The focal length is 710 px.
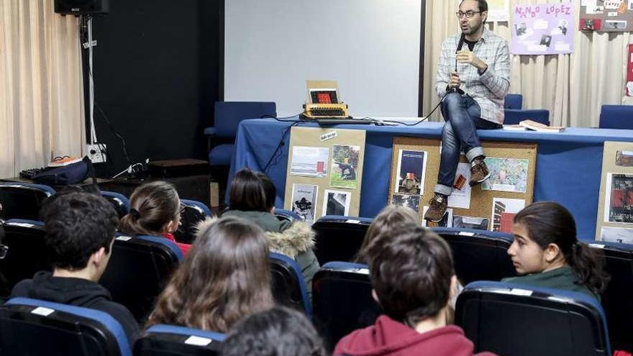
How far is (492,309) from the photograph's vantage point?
6.34ft

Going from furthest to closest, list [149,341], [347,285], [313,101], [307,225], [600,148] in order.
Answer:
[313,101] > [600,148] > [307,225] > [347,285] > [149,341]

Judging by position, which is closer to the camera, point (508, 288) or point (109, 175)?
point (508, 288)

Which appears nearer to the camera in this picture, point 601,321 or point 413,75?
point 601,321

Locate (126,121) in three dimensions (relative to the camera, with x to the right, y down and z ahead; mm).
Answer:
(-1789, -530, 6715)

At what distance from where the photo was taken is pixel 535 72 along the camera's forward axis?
7055 mm

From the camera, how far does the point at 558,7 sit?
682cm

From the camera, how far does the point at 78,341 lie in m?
1.60

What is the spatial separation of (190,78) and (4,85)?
7.29ft

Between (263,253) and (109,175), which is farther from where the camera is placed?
(109,175)

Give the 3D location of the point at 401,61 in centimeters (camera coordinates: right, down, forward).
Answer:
(73, -101, 618)

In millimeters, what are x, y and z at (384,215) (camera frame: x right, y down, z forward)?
(229, 126, 2400)

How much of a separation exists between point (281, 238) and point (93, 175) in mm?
2998

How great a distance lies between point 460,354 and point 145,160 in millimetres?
5991

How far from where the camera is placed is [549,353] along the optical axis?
1920mm

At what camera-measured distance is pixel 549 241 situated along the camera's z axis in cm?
232

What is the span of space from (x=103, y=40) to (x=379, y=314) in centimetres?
497

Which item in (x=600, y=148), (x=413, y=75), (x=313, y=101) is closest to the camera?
(x=600, y=148)

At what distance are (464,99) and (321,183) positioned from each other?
1103 mm

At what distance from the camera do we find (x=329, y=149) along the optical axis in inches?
187

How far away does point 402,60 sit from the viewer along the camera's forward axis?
6172mm

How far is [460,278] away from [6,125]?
4.11 m

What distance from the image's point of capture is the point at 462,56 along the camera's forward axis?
409 centimetres
